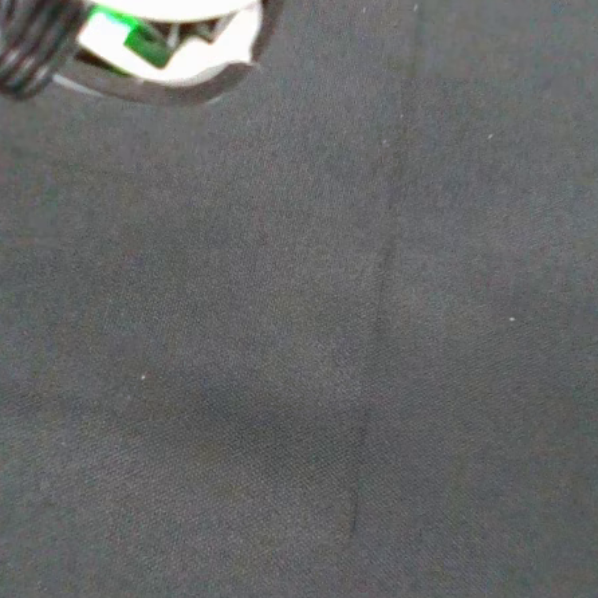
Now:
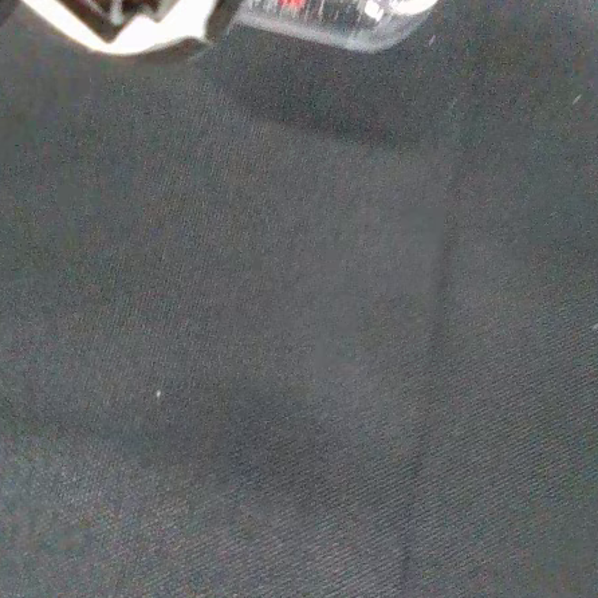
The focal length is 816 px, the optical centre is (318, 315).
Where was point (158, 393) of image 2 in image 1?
[143, 377]
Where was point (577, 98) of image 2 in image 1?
[489, 136]
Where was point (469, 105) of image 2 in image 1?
[401, 141]
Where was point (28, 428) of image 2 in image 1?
[33, 406]
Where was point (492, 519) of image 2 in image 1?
[427, 478]
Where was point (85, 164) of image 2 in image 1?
[78, 190]
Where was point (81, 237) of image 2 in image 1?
[76, 250]
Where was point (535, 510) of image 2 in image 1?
[463, 470]
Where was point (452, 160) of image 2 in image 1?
[388, 186]
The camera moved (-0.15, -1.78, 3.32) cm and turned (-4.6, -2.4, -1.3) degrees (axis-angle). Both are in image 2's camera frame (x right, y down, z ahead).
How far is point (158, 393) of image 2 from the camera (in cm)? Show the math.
Same point in image 1: (143, 377)
Lens distortion: small
Corrected for the turn = (143, 377) rotated by (4.6, 2.4, 1.3) degrees = (178, 308)
Shift in y = 308 - 393 = -85 px
Pixels from centre = 308 - 315 = -7 px
Depth = (focal length × move down - pixels from centre × move ahead) / shift = (816 × (-1.78) - (-7) × 3.32) / (-85) = (-1452.48 - (-23.24)) / (-85) = -1429.24 / (-85) = 16.8 cm
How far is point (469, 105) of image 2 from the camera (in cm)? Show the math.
Same point in image 1: (401, 141)
Lens distortion: small
Corrected for the turn = (401, 141) rotated by (4.6, 2.4, 1.3) degrees = (443, 72)
Shift in y = 72 - 105 = -33 px
Pixels from centre = 72 - 315 = -243 px
Depth = (focal length × move down - pixels from centre × move ahead) / shift = (816 × (-1.78) - (-243) × 3.32) / (-33) = (-1452.48 - (-806.76)) / (-33) = -645.72 / (-33) = 19.6 cm
